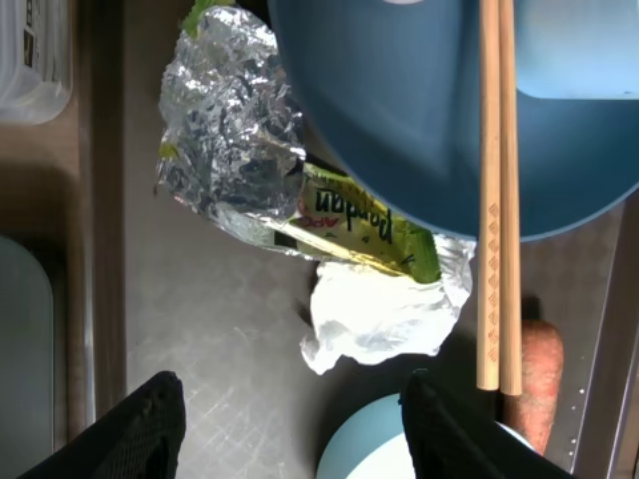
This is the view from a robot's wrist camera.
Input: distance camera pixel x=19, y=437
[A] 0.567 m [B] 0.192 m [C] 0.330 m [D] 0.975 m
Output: [B] 0.192 m
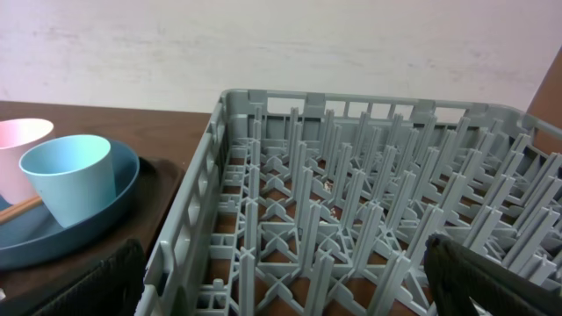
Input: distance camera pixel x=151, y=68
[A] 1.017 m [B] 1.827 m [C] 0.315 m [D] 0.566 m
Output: [D] 0.566 m
